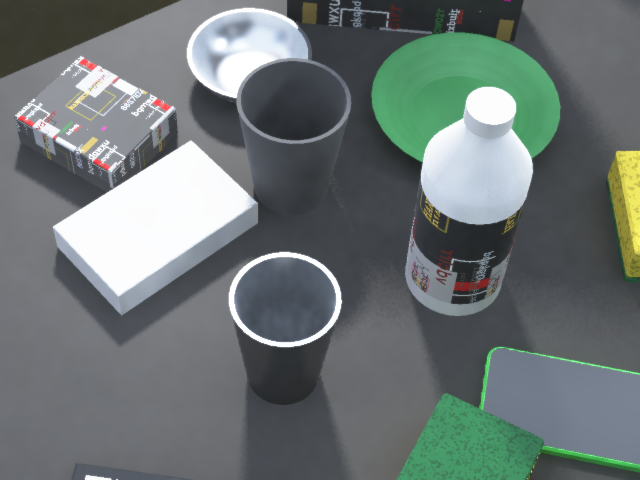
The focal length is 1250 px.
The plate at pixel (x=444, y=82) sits 99.6 cm from the camera.
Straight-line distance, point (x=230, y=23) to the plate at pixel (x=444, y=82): 17.8 cm.
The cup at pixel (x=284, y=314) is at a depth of 82.6 cm.
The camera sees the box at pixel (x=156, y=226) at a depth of 87.6 cm.
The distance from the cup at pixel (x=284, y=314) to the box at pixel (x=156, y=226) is 11.9 cm.
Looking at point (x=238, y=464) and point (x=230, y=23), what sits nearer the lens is point (x=238, y=464).
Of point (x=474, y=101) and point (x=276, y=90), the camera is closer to point (x=474, y=101).
